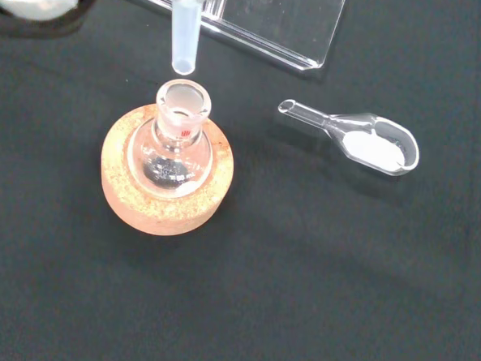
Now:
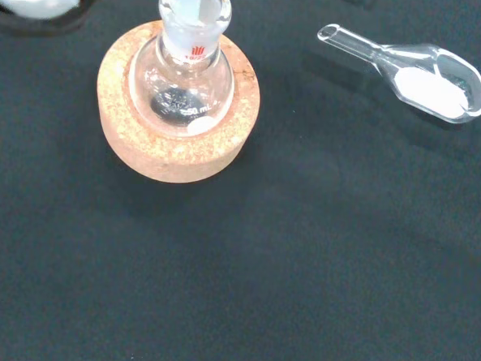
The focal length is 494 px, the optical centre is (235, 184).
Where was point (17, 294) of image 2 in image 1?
[37, 336]
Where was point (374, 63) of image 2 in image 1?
[325, 129]
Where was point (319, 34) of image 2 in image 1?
[280, 107]
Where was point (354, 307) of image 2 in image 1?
[319, 333]
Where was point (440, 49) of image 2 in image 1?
[378, 117]
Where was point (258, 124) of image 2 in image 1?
[232, 184]
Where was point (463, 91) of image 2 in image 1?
[399, 148]
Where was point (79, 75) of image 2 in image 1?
[82, 149]
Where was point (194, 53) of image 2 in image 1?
[183, 135]
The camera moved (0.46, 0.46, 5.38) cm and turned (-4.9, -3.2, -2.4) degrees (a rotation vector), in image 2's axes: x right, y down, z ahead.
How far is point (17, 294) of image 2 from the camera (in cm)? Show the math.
Same point in image 1: (37, 336)
Lens distortion: small
Corrected for the turn = (37, 336) rotated by (4.9, 3.2, 2.4) degrees = (67, 281)
Shift in x = 67 - 17 = 50 px
Pixels from centre = 67 - 235 = -168 px
Depth = (focal length · move right - pixels from centre · move ahead) / shift = (494 · 0.46 - (-168) · 5.38) / 50 = (227.24 - (-903.84)) / 50 = 1131.08 / 50 = 22.6 cm
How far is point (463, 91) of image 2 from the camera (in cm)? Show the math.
Same point in image 1: (399, 148)
Lens distortion: small
Corrected for the turn = (399, 148) rotated by (4.9, 3.2, 2.4) degrees = (434, 112)
Shift in x = 434 - 463 = -29 px
Pixels from centre = 434 - 235 = 199 px
Depth = (focal length · move right - pixels from centre · move ahead) / shift = (494 · 0.46 - 199 · 5.38) / (-29) = (227.24 - 1070.62) / (-29) = -843.38 / (-29) = 29.1 cm
